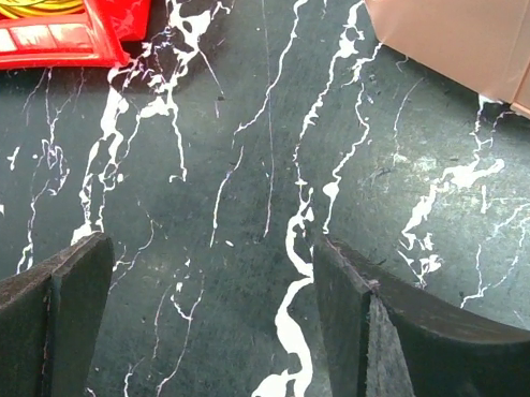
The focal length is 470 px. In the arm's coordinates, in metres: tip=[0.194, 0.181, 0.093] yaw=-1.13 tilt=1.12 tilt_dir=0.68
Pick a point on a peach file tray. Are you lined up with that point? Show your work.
Peach file tray: pixel (481, 6)
Where the gripper would land, going straight down: (291, 255)
Offset right in the picture ~ 0.084 m
Offset up in the picture ~ 0.066 m
Picture right, in the arm's axes = (cos(yaw), sin(yaw)) = (cos(-1.13), sin(-1.13)) = (0.427, -0.904)
Picture up, in the arm's axes = (-sin(yaw), cos(yaw)) = (0.904, 0.427)
Move = offset right * picture right + offset up * picture up = 0.084 * (0.427, -0.904) + 0.066 * (0.904, 0.427) = (0.096, -0.048) m
New position = tip + move = (0.194, 0.181) + (0.096, -0.048) = (0.290, 0.133) m
Length of the move = sqrt(0.096**2 + (-0.048)**2) = 0.107 m
Lined up (within 0.02 m)? 0.107 >= 0.02, so no
